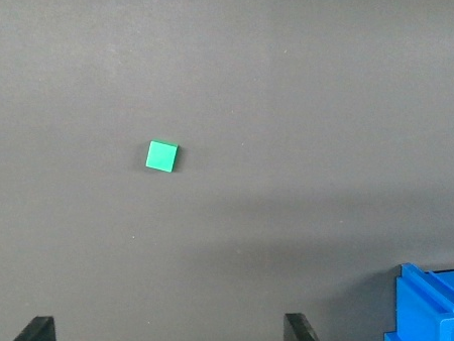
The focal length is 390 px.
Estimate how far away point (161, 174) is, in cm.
56.6
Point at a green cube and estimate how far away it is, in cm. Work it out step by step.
Location: (162, 152)
Opposite edges: (158, 168), (165, 141)
Apparent span = sqrt((165 - 158)^2 + (168 - 141)^2) = 28 px
Physical span: about 3.8 cm
Depth = focal length * physical span / apparent span = 390 * 3.8 / 28 = 52.9 cm
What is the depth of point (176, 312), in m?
0.615
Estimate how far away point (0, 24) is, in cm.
52.3
